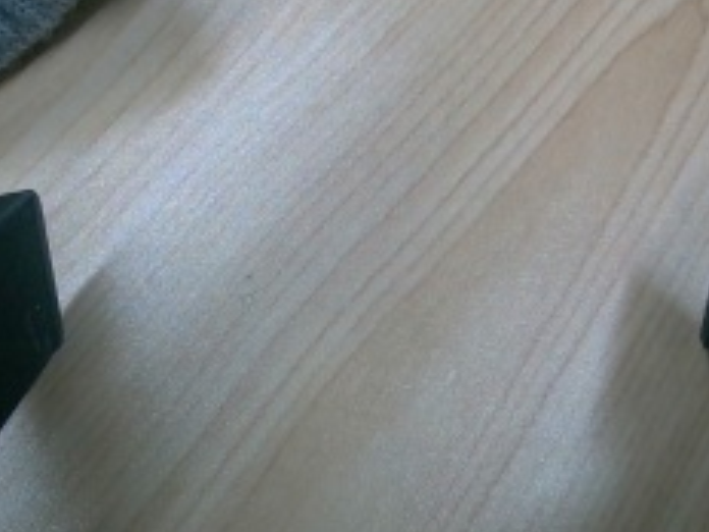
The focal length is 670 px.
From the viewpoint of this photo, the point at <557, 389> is 9.5 centimetres away.
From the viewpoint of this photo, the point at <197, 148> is 10.6 centimetres away.
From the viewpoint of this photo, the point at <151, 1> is 11.5 centimetres away.
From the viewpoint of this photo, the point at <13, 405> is 7.3 centimetres away.
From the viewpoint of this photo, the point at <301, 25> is 11.4 centimetres away.
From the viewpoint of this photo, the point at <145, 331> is 9.6 centimetres away.
